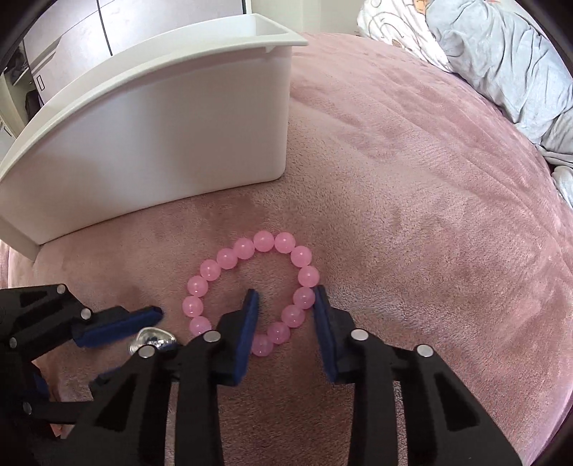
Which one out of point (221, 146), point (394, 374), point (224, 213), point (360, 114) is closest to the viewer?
point (394, 374)

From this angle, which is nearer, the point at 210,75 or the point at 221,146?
the point at 210,75

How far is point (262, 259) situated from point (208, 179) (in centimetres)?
6.2

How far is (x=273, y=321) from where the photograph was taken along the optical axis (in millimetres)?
100

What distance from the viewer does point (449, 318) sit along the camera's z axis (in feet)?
0.30

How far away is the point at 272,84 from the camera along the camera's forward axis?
0.271ft

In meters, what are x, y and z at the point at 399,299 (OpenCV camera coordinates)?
(0.058, 0.031, 0.100)

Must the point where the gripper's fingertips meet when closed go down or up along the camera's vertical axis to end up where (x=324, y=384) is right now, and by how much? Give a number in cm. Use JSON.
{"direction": "down", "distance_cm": 3.1}

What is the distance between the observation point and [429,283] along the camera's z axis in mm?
103

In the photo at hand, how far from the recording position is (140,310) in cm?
9.8

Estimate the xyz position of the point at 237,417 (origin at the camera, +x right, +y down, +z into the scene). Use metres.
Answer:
(-0.023, 0.083, 0.075)

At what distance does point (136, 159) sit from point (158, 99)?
0.04 metres

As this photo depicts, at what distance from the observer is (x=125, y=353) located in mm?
86

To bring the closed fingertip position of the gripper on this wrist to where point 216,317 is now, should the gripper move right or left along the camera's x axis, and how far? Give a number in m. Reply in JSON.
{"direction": "left", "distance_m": 0.037}

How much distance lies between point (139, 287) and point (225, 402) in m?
0.08

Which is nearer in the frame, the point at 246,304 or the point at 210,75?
the point at 210,75

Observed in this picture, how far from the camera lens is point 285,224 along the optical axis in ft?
0.42

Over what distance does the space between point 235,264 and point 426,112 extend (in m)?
0.31

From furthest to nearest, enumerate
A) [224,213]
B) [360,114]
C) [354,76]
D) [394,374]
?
1. [354,76]
2. [360,114]
3. [224,213]
4. [394,374]

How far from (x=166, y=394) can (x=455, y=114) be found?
1.464 feet

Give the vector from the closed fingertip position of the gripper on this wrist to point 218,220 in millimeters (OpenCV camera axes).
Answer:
(-43, -48, 2)

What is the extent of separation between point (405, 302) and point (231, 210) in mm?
115

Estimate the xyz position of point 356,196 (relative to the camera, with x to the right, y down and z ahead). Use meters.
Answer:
(0.046, -0.028, 0.139)

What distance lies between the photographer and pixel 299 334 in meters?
0.10

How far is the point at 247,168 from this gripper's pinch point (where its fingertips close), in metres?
0.08

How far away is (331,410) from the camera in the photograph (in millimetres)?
76

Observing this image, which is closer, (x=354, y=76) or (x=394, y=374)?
(x=394, y=374)
